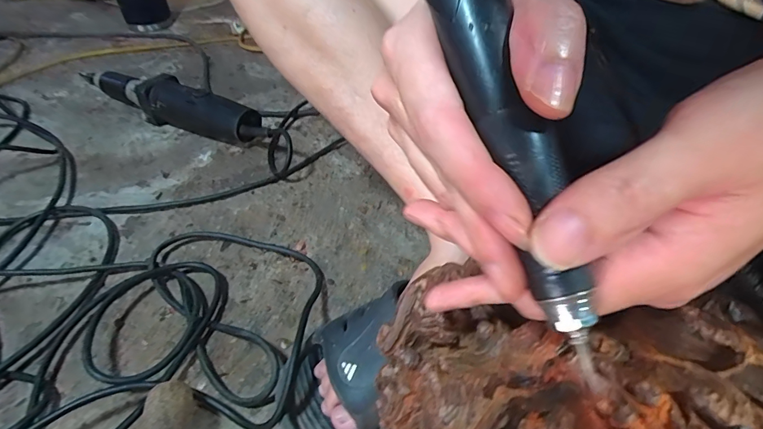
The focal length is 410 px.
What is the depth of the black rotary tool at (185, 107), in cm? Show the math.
Edges: (81, 75), (261, 123)
Real size across the line of sight ≈ 29.5 cm
Size in pixels = √((261 − 81)² + (123 − 75)²) = 186 px
Distance from the camera = focal length × real size ÷ size in pixels = 410 × 29.5 ÷ 186 = 65.0 cm
